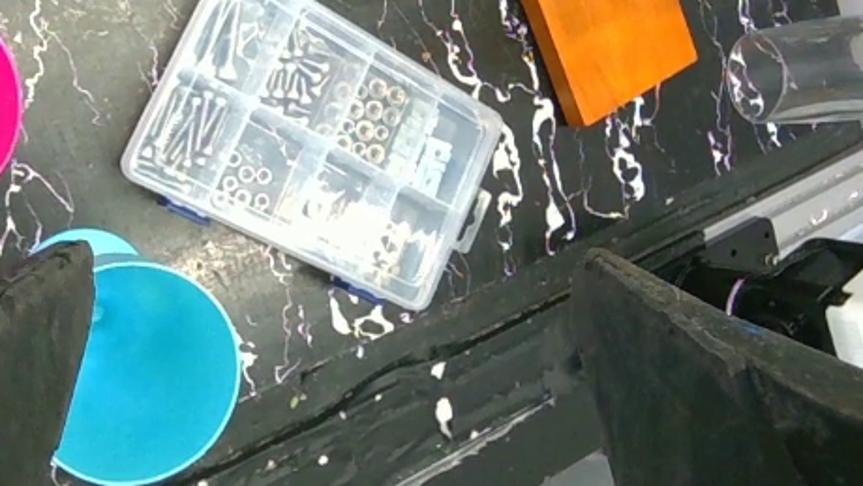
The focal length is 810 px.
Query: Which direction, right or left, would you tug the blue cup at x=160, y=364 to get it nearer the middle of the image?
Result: right
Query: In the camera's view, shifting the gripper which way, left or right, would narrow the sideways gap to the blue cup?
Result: left
